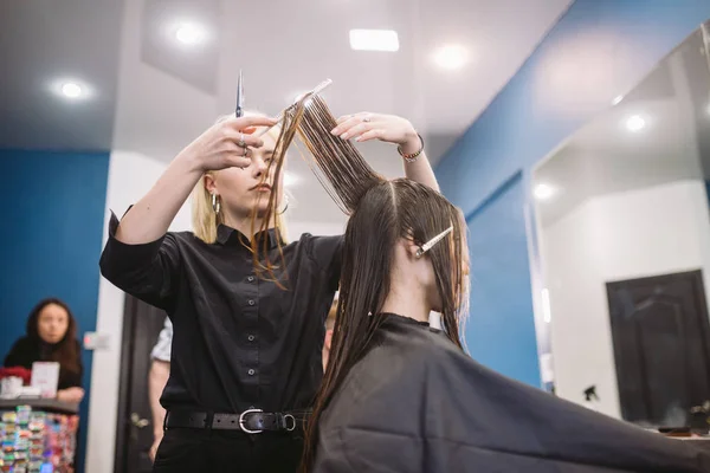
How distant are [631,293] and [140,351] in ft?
12.6

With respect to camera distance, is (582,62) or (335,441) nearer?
(335,441)

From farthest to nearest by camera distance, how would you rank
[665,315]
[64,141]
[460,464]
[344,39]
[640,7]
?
1. [64,141]
2. [344,39]
3. [640,7]
4. [665,315]
5. [460,464]

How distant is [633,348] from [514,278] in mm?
1697

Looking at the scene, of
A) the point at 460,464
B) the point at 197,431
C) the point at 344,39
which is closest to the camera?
the point at 460,464

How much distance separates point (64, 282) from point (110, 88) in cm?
170

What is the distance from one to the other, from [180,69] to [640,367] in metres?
3.25

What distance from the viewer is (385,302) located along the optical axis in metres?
1.28

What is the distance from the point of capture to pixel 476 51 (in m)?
4.21

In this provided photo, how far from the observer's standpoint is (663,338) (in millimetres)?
2617

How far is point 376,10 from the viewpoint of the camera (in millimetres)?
3766

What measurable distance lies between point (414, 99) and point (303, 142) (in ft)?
11.3

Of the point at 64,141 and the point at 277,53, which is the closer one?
the point at 277,53

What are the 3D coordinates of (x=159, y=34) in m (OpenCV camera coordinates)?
(-1.16, -1.20, 3.96)

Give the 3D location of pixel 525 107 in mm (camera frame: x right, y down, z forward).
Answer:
(1099, -833, 4285)

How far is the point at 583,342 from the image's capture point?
3.27m

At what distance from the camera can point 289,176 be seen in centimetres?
206

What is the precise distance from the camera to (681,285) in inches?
97.8

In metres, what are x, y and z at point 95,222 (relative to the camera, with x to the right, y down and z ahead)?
(-2.13, -0.11, 5.45)

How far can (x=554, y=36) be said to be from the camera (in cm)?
394

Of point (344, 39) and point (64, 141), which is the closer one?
point (344, 39)

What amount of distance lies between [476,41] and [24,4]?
8.55 feet

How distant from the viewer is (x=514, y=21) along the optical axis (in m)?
3.91
